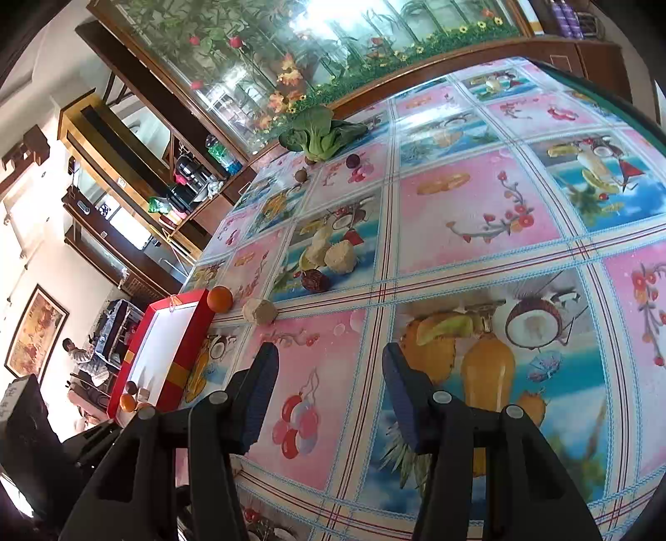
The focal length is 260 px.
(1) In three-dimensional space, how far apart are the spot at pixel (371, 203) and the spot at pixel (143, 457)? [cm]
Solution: Approx. 26.5 centimeters.
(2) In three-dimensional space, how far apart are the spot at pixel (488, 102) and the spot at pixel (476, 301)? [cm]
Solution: Approx. 33.1 centimeters.
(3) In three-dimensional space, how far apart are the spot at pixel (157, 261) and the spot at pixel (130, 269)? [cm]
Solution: Approx. 78.0 centimeters.
